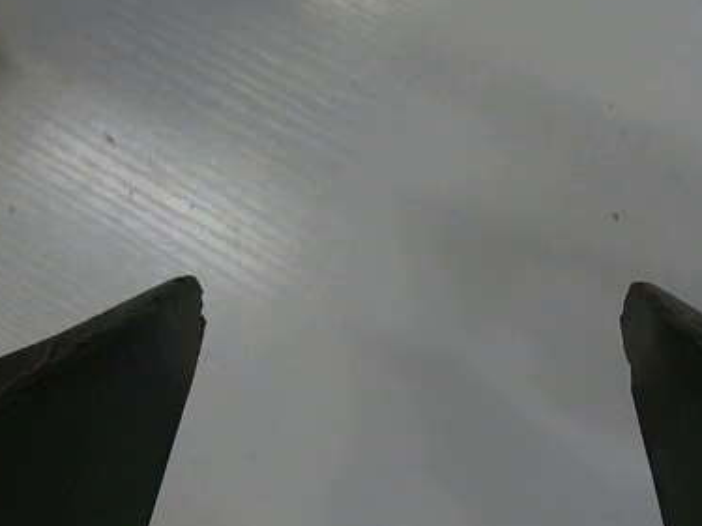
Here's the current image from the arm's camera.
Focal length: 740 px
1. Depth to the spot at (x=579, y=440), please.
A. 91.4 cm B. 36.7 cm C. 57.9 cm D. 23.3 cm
D
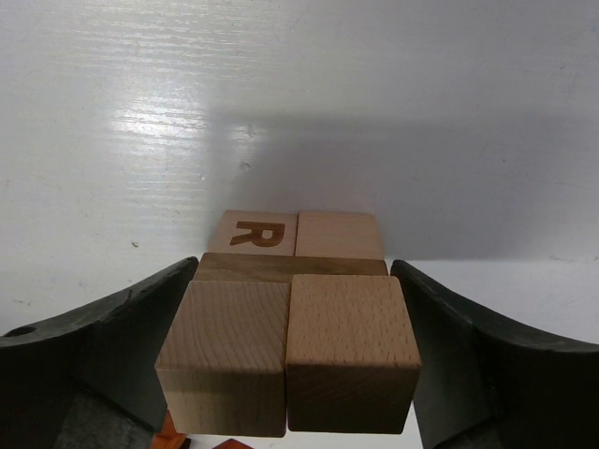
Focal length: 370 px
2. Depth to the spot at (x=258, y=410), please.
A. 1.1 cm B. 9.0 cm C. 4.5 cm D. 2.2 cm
B
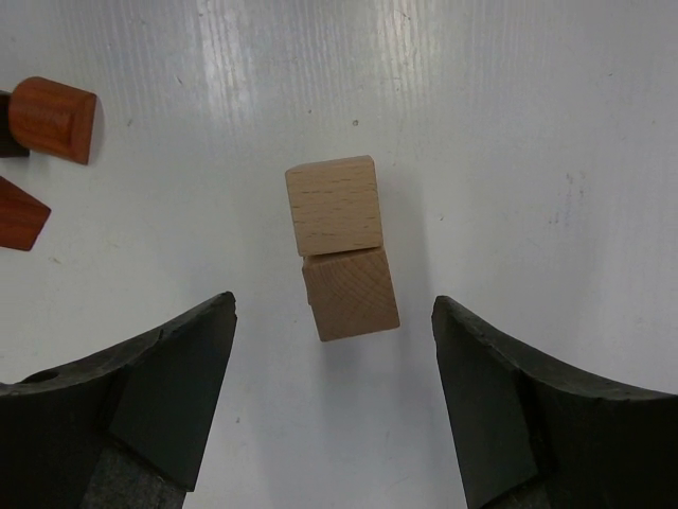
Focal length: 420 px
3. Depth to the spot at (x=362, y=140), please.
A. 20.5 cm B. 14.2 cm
A
